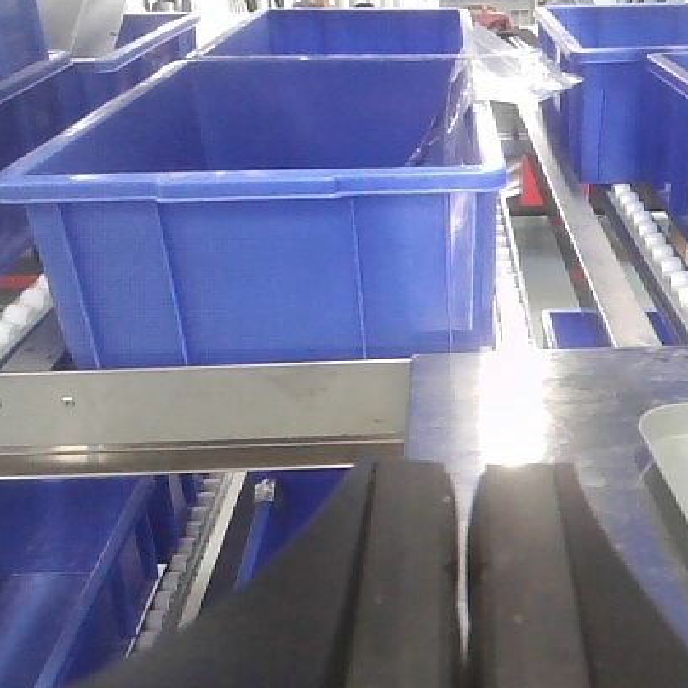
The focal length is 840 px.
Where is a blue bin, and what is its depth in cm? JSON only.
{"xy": [252, 208], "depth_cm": 58.0}
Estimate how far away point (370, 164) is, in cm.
101.8
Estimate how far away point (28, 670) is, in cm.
104.0
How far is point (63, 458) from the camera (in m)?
0.657
